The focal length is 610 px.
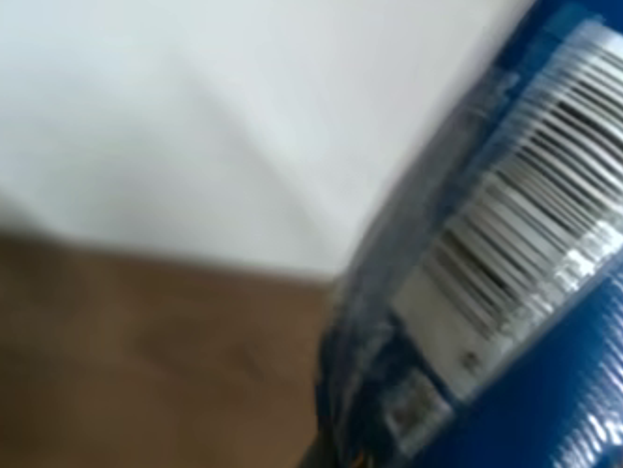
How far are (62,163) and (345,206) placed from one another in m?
0.248

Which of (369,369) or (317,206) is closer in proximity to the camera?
(369,369)

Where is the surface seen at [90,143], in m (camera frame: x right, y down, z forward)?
(-0.180, -0.075, 0.520)

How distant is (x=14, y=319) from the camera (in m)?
0.559

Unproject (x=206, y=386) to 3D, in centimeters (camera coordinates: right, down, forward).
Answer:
(-9.4, 13.8, 56.0)

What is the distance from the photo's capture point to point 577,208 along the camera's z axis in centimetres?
7.6

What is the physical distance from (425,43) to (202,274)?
0.330m

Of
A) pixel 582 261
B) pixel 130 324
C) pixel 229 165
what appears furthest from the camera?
pixel 130 324

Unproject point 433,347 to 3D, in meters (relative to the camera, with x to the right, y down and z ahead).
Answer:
(0.016, 0.015, 0.080)

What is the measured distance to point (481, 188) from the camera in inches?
3.23

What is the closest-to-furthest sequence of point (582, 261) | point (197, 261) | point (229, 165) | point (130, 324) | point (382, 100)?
point (582, 261) < point (382, 100) < point (229, 165) < point (130, 324) < point (197, 261)

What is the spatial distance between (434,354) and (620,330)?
0.92 inches

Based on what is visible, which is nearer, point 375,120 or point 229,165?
point 375,120

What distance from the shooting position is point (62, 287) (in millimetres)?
591

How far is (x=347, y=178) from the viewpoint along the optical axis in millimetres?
545

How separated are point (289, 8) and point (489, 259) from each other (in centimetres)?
38.2

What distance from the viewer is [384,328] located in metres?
0.086

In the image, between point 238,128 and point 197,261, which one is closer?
point 238,128

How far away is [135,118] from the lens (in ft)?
1.641

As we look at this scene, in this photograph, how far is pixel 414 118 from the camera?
49.2cm

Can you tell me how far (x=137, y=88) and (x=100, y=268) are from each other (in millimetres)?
211

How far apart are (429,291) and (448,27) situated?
15.37 inches

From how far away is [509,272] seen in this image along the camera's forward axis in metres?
0.077
